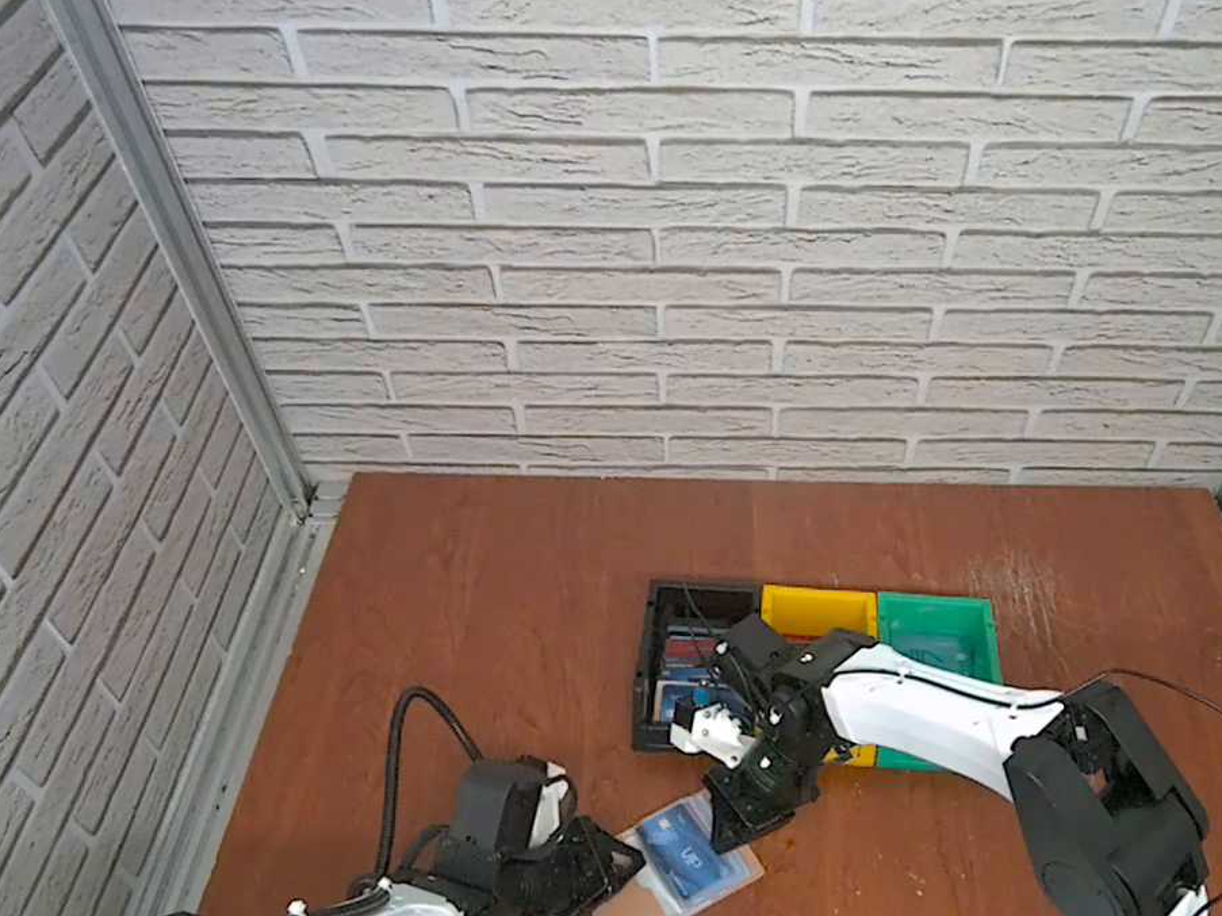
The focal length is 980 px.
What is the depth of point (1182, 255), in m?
1.04
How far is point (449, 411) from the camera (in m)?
1.19
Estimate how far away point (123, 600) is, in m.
0.91
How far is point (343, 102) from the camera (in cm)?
91.0
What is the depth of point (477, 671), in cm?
107.4
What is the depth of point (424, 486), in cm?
125.3
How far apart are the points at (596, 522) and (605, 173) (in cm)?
41.7
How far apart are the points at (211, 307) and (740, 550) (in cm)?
63.6
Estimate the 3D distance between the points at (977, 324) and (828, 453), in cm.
24.4
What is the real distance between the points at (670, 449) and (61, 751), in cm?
71.7
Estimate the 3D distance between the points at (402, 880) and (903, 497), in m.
0.82
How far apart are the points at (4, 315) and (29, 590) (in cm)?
21.3
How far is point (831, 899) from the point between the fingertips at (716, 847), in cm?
11.7
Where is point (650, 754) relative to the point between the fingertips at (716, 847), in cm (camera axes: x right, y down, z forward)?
-6.8, -7.8, 6.5
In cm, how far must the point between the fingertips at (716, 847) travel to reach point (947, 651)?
34.0
